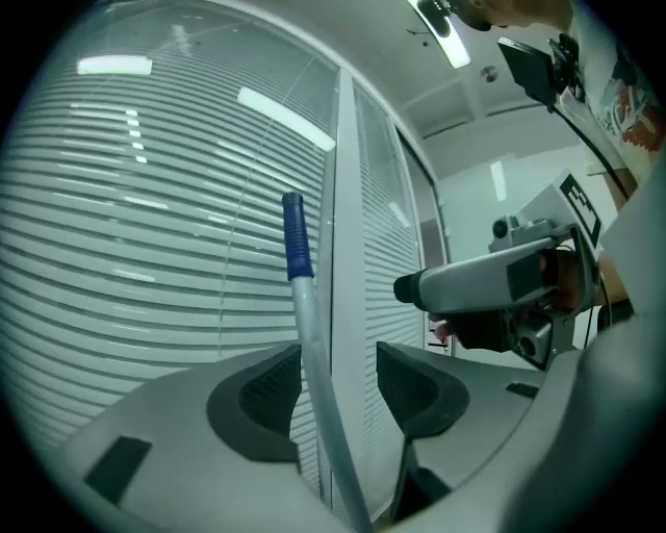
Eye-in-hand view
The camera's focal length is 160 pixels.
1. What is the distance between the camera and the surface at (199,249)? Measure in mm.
165 millimetres.
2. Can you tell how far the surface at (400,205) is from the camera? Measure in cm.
Somewhere near 59.8 centimetres.
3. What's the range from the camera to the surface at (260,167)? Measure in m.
It's roughly 0.235 metres from the lens.
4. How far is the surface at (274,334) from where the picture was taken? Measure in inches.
8.5 inches from the camera.
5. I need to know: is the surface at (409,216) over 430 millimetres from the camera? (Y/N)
Y
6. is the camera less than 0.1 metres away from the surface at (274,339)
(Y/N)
N
